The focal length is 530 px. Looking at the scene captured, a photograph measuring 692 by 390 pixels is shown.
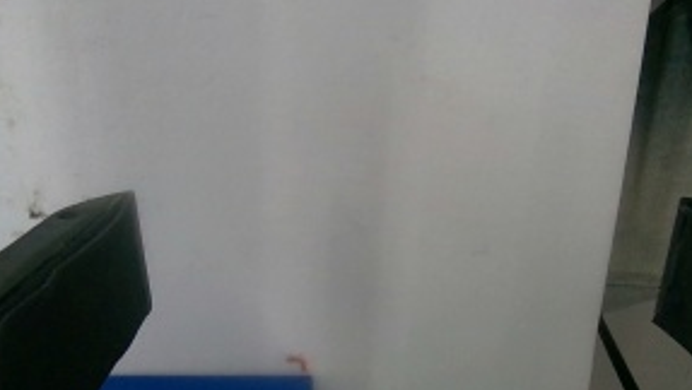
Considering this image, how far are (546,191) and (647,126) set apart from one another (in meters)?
0.181

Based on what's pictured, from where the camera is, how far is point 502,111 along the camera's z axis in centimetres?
21.6

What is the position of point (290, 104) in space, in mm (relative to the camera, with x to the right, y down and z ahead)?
(-23, -37, 214)

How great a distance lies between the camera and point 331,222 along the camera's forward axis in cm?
23.0

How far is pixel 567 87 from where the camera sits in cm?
21.4

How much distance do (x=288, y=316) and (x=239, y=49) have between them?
4.78 inches

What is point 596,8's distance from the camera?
20.4 centimetres

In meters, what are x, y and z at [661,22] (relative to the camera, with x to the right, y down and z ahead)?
(0.236, -0.129, 0.386)

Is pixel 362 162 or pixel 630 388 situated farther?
pixel 630 388

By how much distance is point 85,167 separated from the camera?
22.2cm

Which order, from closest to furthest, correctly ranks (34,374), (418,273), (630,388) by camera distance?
(34,374), (418,273), (630,388)

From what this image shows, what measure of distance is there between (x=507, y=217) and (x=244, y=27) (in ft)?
0.449

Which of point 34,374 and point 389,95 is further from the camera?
point 389,95

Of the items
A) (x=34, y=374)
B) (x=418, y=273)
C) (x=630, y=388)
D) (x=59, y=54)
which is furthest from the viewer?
(x=630, y=388)

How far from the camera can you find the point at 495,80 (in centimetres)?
21.2

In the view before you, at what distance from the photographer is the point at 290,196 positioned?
226 millimetres

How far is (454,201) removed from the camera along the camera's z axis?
0.228 meters

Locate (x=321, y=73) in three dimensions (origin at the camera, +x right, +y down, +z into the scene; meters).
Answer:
(-0.010, -0.049, 0.211)

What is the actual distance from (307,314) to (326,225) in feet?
0.149

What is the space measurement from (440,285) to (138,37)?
0.166 meters

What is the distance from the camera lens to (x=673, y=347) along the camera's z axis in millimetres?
1031

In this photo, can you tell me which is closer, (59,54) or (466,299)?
(59,54)

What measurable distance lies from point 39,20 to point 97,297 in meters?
0.173
